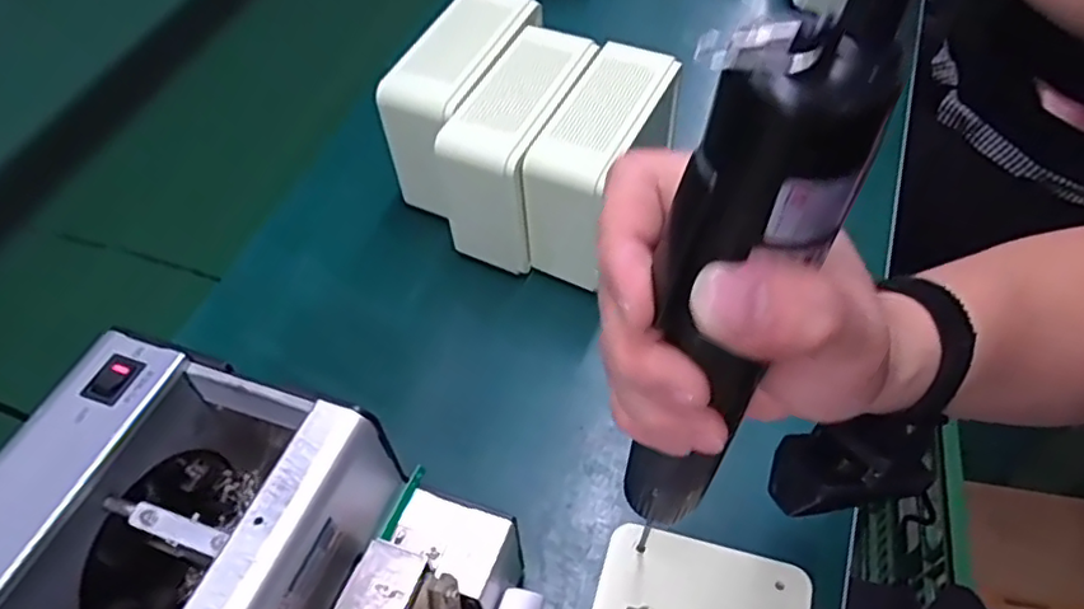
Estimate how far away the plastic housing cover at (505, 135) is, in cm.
50.4
